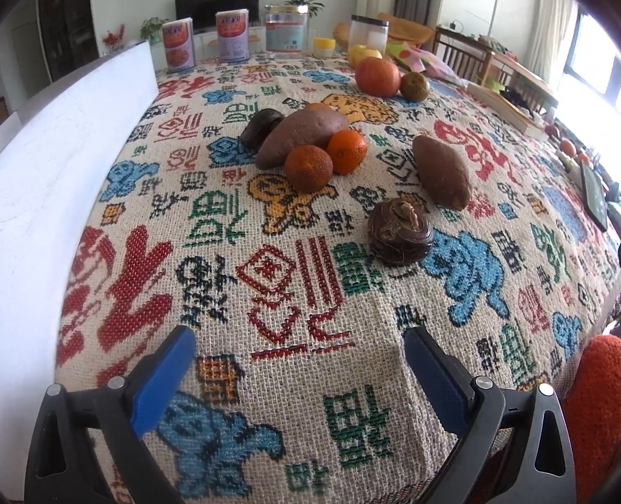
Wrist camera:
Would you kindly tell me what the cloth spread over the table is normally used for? It is normally used to cover, protect and decorate a table.
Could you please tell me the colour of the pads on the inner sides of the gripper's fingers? The pads on the gripper's fingers are blue.
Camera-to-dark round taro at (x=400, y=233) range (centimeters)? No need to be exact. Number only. 13
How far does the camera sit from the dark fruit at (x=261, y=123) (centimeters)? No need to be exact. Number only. 18
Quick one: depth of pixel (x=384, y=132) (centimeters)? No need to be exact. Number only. 24
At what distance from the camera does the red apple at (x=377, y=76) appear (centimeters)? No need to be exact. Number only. 28
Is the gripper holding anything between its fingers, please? No, it is empty.
